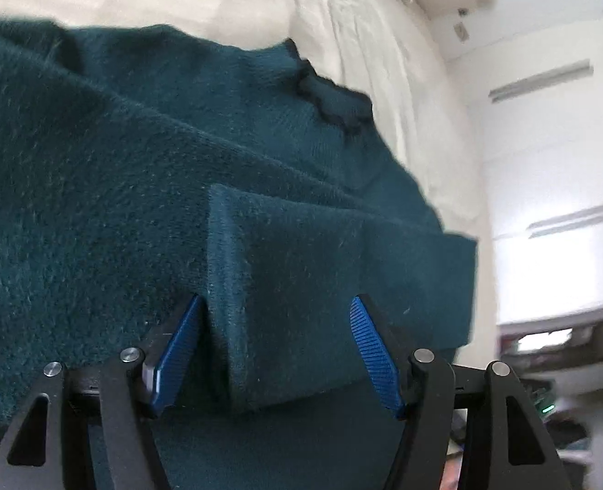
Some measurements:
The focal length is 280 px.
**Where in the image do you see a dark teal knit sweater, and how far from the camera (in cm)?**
(93,186), 7.9 cm

